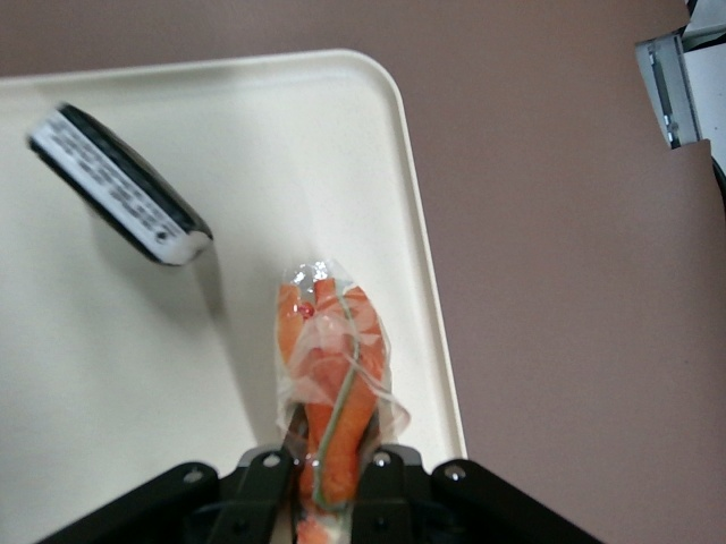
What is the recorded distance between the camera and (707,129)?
1.057ft

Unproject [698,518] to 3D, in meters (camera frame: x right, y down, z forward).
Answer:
(0.244, 0.182, 0.321)

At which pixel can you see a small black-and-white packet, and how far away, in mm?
(119, 187), 184 mm

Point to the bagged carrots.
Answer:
(335, 374)

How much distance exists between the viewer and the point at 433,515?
99 millimetres

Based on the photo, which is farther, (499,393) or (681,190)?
(681,190)

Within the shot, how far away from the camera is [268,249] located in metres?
0.250

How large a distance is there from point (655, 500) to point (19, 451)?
402 millimetres

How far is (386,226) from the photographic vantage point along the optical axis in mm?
265

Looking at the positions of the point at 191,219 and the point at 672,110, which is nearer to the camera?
the point at 191,219

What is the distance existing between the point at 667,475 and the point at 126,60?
44.3 centimetres

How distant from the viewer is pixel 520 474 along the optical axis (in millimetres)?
288

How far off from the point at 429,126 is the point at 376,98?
37mm

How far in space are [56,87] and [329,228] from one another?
159 millimetres

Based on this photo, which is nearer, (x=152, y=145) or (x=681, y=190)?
(x=152, y=145)

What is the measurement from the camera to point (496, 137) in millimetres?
283

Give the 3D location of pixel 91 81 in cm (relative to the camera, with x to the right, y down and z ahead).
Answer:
(-14.4, -10.0, 22.6)

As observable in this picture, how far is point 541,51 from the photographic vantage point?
0.291m

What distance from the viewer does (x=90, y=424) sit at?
22.9 cm
